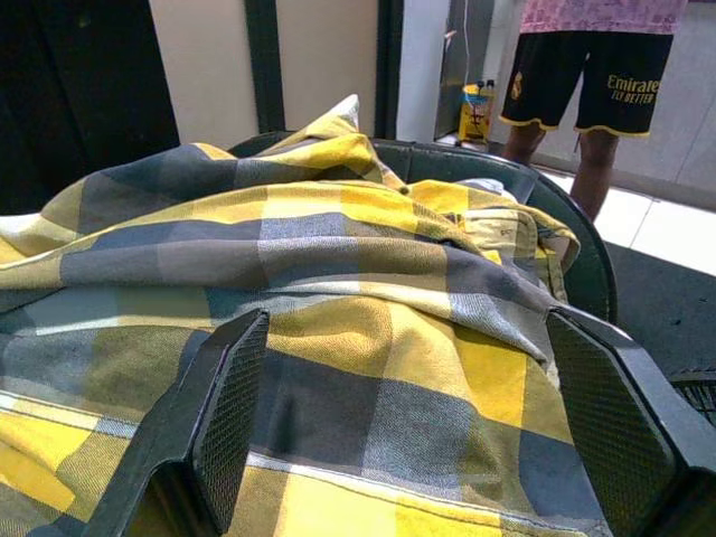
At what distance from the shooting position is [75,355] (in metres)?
0.157

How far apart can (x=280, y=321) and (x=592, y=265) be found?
0.927ft

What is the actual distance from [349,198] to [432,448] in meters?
0.111

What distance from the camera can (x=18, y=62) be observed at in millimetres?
345

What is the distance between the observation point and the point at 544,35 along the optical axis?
1035 millimetres

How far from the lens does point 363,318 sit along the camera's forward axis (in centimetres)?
16.0

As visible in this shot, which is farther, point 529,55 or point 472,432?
point 529,55

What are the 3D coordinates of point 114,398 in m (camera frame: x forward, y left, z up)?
(0.150, 0.080, -0.046)

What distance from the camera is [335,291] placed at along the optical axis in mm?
168

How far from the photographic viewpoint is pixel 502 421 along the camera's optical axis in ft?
0.526

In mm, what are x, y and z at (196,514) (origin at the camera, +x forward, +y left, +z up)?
(71, 25, -40)

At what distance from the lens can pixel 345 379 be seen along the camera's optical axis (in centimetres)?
15.3

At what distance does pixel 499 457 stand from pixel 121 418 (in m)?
0.123

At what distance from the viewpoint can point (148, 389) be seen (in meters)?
0.150

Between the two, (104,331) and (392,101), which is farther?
(392,101)

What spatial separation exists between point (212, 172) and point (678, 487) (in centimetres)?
21.1

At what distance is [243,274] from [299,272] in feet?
0.067

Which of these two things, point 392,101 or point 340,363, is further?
point 392,101

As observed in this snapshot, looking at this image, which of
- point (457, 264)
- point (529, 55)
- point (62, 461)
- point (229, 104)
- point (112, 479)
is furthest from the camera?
point (529, 55)

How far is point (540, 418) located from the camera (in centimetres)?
16.1

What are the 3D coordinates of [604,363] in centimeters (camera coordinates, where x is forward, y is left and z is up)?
(8.5, -4.6, -1.9)

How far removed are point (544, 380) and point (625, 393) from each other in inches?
3.85

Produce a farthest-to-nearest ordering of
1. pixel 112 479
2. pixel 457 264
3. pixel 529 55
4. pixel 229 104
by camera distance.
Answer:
pixel 529 55 → pixel 229 104 → pixel 457 264 → pixel 112 479
